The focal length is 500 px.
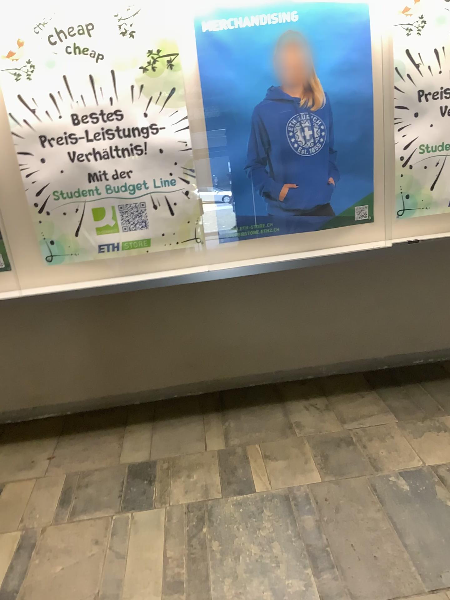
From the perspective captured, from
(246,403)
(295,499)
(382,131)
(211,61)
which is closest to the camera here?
(295,499)

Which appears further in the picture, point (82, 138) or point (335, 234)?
point (335, 234)

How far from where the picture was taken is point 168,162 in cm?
251

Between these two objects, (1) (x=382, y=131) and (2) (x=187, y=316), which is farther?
(2) (x=187, y=316)

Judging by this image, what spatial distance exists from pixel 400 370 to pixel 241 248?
1204mm

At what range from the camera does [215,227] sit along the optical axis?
2.63 meters

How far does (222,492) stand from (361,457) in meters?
0.64

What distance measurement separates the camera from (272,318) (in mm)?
2861

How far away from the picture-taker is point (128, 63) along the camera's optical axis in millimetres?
2354

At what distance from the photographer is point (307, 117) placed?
2500mm

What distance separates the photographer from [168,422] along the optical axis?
8.89 ft

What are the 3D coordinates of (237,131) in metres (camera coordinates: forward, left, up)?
(2.49, -0.06, 0.81)

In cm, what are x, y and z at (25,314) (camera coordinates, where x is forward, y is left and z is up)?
(273, 108, -11)

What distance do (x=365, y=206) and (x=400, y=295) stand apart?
1.92 ft

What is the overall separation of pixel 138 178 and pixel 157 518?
1576 millimetres

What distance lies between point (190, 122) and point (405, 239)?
50.9 inches

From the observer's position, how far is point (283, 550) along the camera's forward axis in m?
1.82

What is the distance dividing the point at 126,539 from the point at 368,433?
1194 millimetres

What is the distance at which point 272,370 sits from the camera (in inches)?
117

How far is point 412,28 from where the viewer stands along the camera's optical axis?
2.42m

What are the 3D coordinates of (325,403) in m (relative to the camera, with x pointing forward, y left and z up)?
(2.71, -0.55, -0.59)

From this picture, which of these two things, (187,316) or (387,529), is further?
(187,316)

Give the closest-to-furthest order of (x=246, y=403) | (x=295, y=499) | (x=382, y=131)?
(x=295, y=499) → (x=382, y=131) → (x=246, y=403)
